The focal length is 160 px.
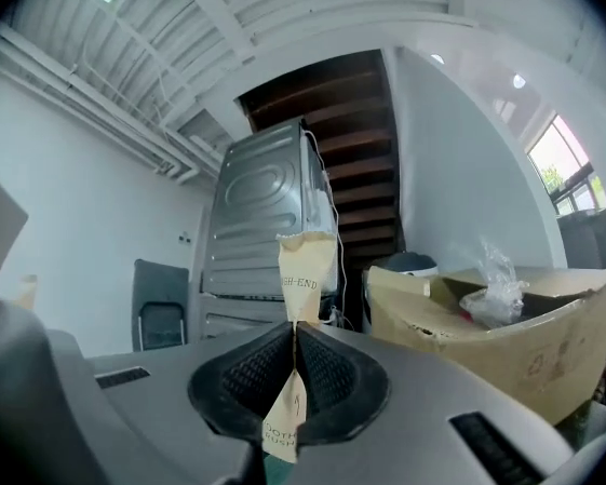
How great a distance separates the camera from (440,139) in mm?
739

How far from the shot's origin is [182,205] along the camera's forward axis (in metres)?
1.85

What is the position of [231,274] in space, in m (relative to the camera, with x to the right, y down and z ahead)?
(-0.270, 0.124, 0.585)

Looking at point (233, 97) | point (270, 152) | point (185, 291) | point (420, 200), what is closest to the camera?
point (270, 152)

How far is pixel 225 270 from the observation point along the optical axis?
603 millimetres

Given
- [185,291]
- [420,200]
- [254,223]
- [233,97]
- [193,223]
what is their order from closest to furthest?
[254,223]
[233,97]
[420,200]
[185,291]
[193,223]

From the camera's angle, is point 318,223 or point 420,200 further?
point 420,200

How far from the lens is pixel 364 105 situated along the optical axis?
1094mm

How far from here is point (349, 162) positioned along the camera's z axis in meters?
1.50

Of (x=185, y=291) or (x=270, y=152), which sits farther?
(x=185, y=291)

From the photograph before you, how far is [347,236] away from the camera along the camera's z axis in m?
1.98

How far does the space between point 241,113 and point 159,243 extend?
1661mm

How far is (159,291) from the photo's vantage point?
4.372 ft

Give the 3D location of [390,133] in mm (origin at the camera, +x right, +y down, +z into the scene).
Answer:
(784, -970, 1190)

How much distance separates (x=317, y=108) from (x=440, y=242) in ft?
5.03

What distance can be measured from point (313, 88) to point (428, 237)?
5.293ft

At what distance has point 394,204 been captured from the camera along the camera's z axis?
161.0 cm

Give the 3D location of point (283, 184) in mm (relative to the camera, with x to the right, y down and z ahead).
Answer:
(-76, -228, 613)

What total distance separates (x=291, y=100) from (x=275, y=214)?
125.4 centimetres

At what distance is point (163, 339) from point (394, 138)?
2.96m

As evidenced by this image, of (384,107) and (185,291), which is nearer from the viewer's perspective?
(384,107)

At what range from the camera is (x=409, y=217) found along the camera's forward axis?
167.4cm

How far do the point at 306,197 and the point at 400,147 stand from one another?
1328mm
